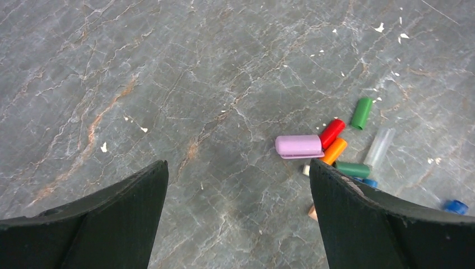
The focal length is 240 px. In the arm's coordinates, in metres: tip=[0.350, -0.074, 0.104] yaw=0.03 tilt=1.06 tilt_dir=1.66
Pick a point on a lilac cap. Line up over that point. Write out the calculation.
Lilac cap: at (296, 147)
Where the gripper would land: (249, 169)
Gap right in the image ≈ 0.044 m
Gap up in the image ≈ 0.019 m
Image right, in the arm's axes = (cos(yaw), sin(yaw)) = (cos(0.03), sin(0.03)) = (1.000, 0.030)
Image up, in the arm's axes = (-sin(yaw), cos(yaw)) = (-0.030, 1.000)
Move = gap right · image right + gap up · image up = 0.044 · (1.000, 0.030) + 0.019 · (-0.030, 1.000) = (0.043, 0.020) m
Target = tip + move = (0.350, -0.074) + (0.043, 0.020) = (0.393, -0.054) m
Distance to move = √(0.043² + 0.020²) = 0.047 m
Lined up before the move (within 0.02 m)? 0.047 ≥ 0.02, so no
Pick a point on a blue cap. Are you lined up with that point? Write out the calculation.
Blue cap: at (456, 207)
Where the gripper would land: (249, 169)
Gap right in the image ≈ 0.184 m
Gap up in the image ≈ -0.036 m
Image right, in the arm's axes = (cos(yaw), sin(yaw)) = (cos(0.03), sin(0.03)) = (1.000, 0.030)
Image up, in the arm's axes = (-sin(yaw), cos(yaw)) = (-0.030, 1.000)
Move = gap right · image right + gap up · image up = 0.184 · (1.000, 0.030) + (-0.036) · (-0.030, 1.000) = (0.185, -0.030) m
Target = tip + move = (0.350, -0.074) + (0.185, -0.030) = (0.535, -0.104) m
Distance to move = √(0.185² + (-0.030)²) = 0.187 m
Lined up (within 0.02 m)? 0.187 ≥ 0.02, so no
